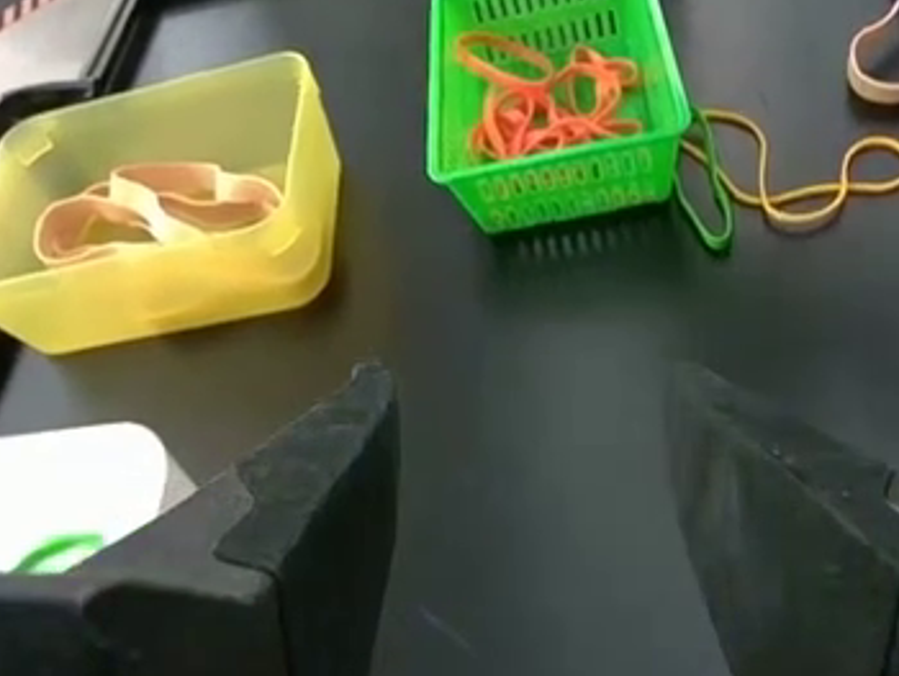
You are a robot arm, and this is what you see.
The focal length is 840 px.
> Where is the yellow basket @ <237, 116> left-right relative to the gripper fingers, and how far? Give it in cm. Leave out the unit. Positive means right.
-13.3
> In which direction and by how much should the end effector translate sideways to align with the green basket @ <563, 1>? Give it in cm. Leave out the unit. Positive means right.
4.6
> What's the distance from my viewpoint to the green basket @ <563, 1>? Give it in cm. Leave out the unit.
45.9
